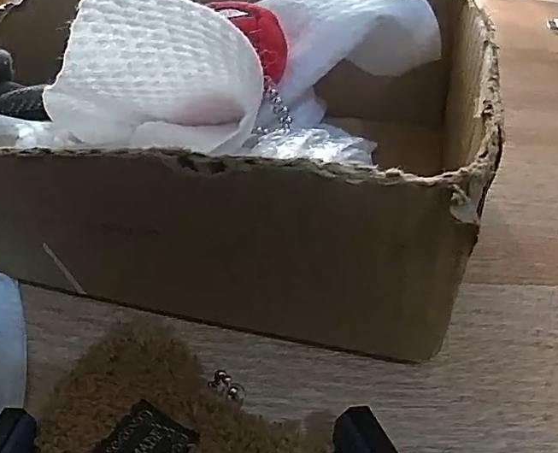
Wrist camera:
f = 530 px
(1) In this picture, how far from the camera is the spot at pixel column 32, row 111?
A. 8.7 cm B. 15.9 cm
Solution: B
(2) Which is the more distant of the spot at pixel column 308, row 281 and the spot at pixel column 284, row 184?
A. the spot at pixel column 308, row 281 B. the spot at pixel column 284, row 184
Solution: A
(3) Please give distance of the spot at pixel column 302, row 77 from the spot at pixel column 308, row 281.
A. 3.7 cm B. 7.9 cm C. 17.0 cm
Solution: B
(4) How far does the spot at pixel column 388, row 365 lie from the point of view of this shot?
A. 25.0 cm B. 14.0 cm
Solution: B
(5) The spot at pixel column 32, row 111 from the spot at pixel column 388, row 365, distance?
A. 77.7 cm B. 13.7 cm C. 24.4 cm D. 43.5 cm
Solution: B
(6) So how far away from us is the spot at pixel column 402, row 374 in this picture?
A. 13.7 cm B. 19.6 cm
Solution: A
